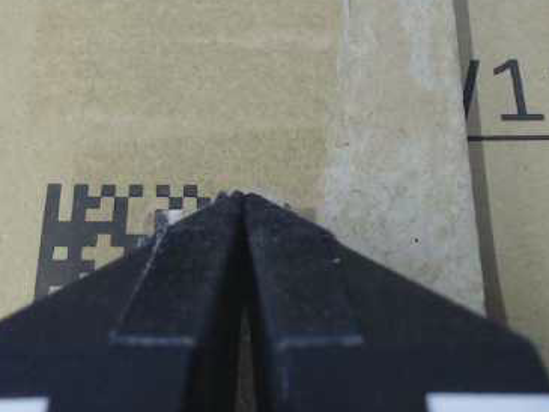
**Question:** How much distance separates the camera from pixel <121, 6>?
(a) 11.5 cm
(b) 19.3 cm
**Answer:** b

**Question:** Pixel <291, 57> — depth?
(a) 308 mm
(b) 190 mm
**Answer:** b

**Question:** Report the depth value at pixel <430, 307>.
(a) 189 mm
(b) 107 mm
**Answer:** b

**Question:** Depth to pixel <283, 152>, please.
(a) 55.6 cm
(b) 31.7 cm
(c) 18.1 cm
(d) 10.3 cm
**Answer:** c

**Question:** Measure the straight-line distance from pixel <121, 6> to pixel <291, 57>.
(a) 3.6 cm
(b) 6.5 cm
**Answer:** a

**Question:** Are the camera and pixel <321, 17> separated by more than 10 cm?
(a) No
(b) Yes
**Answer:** b

